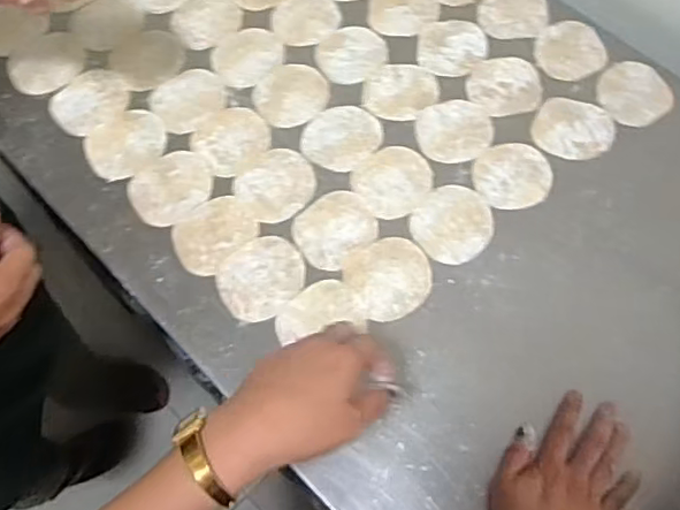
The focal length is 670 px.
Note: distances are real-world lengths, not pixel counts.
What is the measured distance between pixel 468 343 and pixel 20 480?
0.64 m

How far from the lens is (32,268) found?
1.736 ft

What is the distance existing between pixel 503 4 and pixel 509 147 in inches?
8.13

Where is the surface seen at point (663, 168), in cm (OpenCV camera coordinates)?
(33.4, -8.9, 69.6)

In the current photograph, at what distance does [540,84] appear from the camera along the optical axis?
0.75 meters

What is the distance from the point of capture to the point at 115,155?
0.70 m

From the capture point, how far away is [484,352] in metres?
0.63

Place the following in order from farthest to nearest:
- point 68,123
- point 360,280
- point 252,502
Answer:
point 252,502 > point 68,123 > point 360,280

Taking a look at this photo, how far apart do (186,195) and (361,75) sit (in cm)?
23.8

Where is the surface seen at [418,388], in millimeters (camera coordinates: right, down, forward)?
(71, 120, 614)

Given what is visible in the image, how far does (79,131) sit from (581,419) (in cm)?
57.0

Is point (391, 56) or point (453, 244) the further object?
point (391, 56)

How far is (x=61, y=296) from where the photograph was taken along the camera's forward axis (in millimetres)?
1233

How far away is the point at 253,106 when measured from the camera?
0.73 metres

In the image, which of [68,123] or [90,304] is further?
[90,304]

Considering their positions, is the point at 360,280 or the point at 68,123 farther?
the point at 68,123

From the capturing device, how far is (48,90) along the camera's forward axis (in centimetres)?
73.5

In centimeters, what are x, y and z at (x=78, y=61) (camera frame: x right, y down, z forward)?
(-29.5, -21.9, 75.2)

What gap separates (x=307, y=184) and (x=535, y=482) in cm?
35.2

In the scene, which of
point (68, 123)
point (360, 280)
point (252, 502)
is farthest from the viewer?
point (252, 502)

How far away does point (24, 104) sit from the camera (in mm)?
754

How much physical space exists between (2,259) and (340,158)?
0.34 m

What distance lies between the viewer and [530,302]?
65.7 cm
